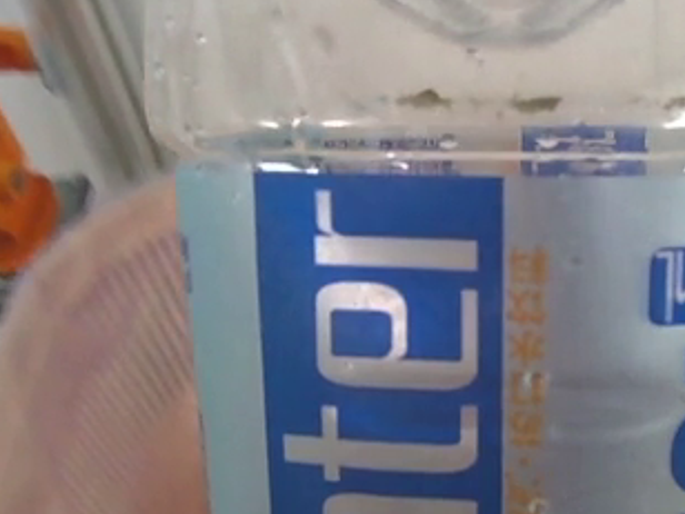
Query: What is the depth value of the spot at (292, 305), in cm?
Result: 6.2 cm
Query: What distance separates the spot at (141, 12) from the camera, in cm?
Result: 58.7 cm
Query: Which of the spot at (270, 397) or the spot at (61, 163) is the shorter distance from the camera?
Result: the spot at (270, 397)
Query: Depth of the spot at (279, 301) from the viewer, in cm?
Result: 6.2 cm
